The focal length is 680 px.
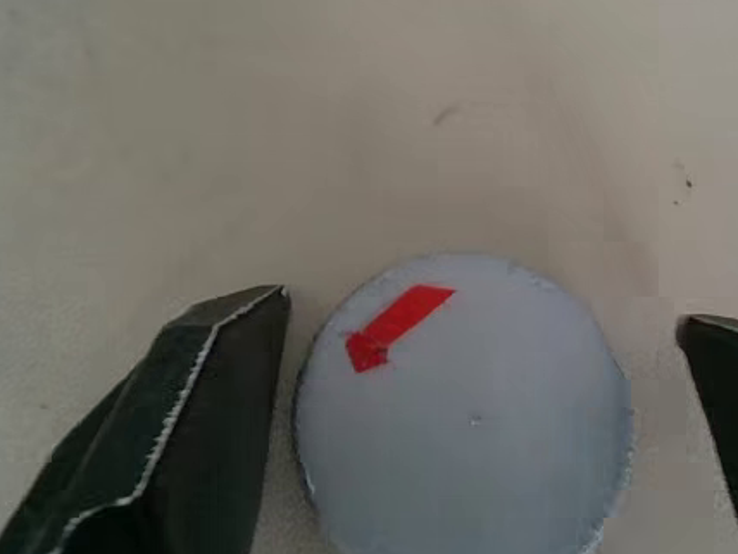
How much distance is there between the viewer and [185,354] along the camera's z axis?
0.236 feet

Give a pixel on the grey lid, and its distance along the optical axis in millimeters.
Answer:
(464, 430), 90 millimeters

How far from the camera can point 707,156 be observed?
120 millimetres

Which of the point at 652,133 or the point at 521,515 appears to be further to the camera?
the point at 652,133

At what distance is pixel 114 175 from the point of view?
0.114 m

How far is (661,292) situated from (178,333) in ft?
0.255

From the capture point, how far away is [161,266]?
0.359ft

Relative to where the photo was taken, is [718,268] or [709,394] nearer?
[709,394]

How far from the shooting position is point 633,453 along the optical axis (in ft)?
0.333

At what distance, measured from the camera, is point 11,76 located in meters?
0.120

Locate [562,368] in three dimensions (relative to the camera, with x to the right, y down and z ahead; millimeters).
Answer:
(27, 13, 95)

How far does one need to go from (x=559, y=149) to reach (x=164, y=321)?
7.2 centimetres

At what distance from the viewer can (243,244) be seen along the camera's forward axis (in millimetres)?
111

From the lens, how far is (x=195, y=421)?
0.221 ft

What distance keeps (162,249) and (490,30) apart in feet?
0.233

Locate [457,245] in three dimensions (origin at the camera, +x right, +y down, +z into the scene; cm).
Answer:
(1.5, -0.5, 11.2)

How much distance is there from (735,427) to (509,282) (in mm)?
35
